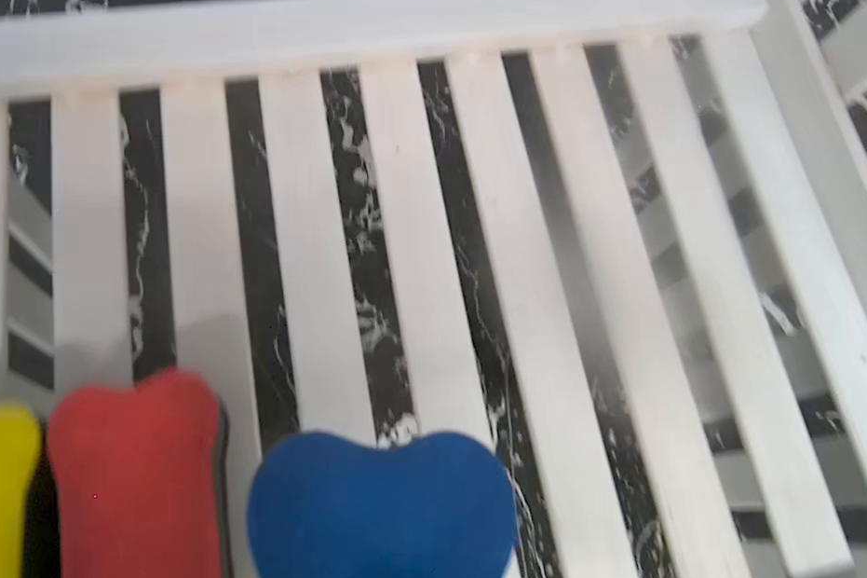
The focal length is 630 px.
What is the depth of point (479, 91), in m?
0.200
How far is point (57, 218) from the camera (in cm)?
17.3
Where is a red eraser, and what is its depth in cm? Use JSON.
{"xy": [130, 443], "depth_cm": 14.2}
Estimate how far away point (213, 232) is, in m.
0.177
